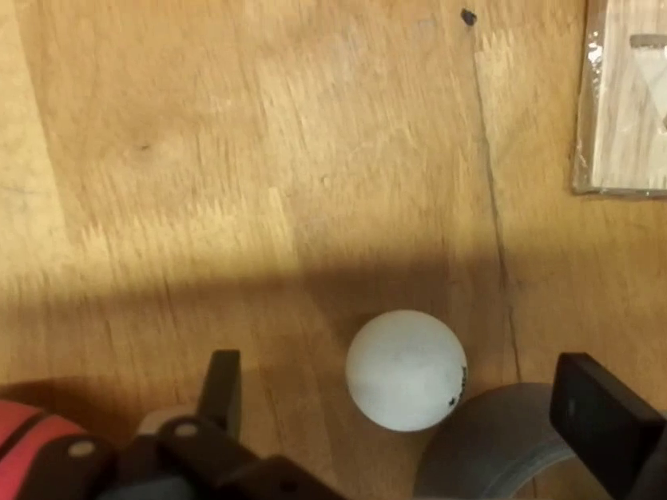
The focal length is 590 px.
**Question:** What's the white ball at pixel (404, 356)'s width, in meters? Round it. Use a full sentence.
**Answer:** A gripper closing on the white ball at pixel (404, 356) needs an opening of about 0.04 m.

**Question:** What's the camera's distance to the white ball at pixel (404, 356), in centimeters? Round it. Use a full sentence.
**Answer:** The white ball at pixel (404, 356) lies at roughly 17 cm from the camera.

